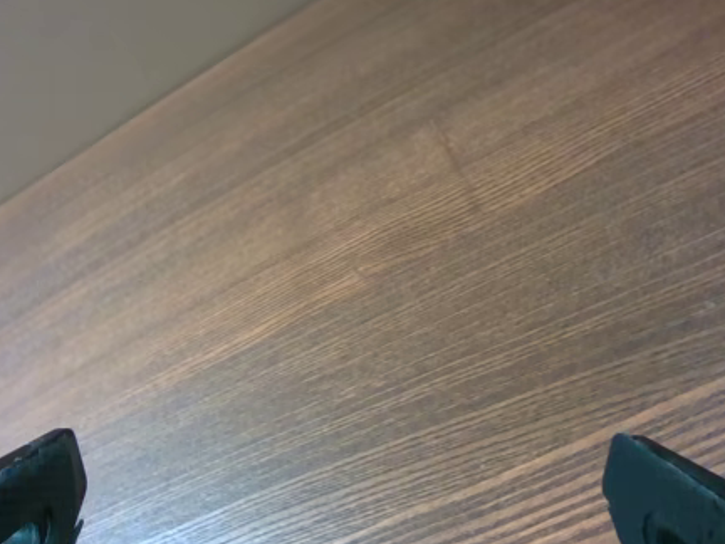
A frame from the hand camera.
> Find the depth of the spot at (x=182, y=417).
298 millimeters
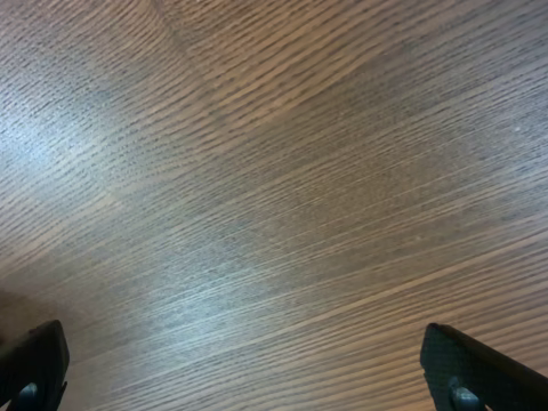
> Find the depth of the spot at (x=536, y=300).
217 millimeters
